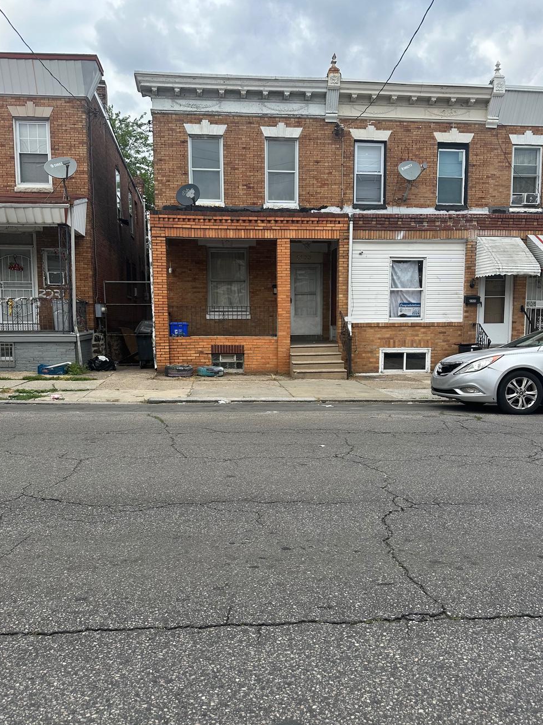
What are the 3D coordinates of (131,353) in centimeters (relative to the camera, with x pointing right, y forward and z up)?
(-446, 1812, 29)

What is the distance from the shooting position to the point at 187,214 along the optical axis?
14.9 m

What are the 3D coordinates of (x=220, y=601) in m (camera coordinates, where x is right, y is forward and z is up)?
(-0.29, 3.14, -1.34)

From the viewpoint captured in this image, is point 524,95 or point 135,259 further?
point 135,259

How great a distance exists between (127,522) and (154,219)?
462 inches

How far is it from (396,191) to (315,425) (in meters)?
9.76

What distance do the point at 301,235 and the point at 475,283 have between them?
5104 mm

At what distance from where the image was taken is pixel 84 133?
643 inches

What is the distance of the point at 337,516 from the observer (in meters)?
4.55

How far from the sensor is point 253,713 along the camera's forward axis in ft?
7.34

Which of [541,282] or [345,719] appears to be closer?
[345,719]

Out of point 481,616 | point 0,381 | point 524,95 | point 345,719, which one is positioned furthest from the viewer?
point 524,95

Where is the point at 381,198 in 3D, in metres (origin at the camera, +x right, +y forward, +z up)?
(3.07, 16.05, 4.56)

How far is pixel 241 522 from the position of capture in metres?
4.37

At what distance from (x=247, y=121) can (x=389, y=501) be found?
43.3 feet

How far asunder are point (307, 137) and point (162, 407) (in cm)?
918

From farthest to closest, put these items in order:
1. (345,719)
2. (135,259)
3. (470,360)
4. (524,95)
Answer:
1. (135,259)
2. (524,95)
3. (470,360)
4. (345,719)

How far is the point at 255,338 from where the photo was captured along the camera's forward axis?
1542 centimetres

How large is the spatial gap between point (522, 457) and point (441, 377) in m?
3.68

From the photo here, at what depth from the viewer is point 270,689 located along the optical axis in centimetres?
239

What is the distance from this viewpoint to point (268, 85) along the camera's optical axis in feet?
50.1

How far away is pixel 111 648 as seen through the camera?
105 inches

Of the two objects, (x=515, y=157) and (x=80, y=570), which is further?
(x=515, y=157)
